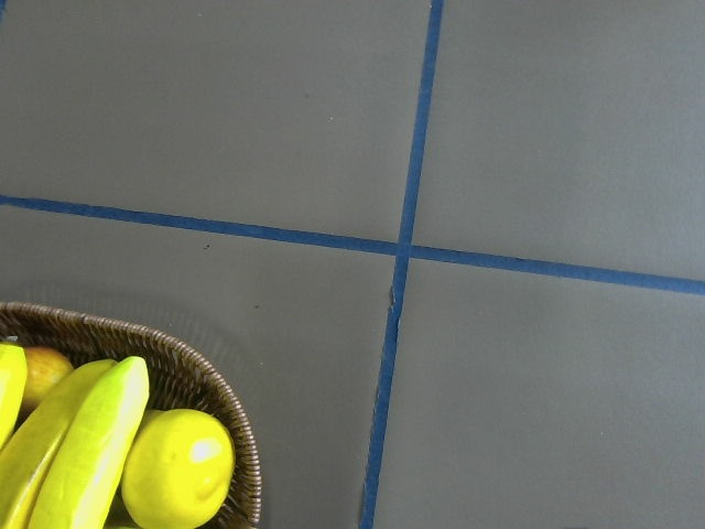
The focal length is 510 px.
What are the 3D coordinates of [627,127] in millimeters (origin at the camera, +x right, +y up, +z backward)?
(210, 104, -391)

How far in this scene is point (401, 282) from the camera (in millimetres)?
396

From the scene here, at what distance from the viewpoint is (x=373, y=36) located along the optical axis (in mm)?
424

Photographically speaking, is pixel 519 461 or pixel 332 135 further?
pixel 332 135

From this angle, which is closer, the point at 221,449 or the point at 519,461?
the point at 221,449

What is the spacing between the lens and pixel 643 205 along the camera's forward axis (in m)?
0.382

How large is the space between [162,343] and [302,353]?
0.103 meters

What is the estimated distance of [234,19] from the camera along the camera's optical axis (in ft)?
1.447

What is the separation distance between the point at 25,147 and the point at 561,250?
460 mm

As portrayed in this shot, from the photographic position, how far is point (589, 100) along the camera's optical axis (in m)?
0.397

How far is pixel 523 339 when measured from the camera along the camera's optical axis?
38.0 cm

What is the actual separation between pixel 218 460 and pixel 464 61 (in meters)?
0.352

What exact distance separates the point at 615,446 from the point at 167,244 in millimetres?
375

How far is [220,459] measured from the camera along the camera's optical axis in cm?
33.8

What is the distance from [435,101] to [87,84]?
12.01 inches

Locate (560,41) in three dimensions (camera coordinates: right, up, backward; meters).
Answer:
(0.164, 0.177, -0.405)

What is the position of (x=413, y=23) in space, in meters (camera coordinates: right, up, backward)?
(0.049, 0.198, -0.422)

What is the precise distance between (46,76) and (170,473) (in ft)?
1.200

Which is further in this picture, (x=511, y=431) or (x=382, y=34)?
(x=382, y=34)

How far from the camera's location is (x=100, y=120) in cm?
44.3

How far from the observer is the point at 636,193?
0.384 meters

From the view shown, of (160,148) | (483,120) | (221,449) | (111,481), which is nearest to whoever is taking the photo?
(111,481)

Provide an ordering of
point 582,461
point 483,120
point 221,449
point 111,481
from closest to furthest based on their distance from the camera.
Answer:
point 111,481 → point 221,449 → point 582,461 → point 483,120
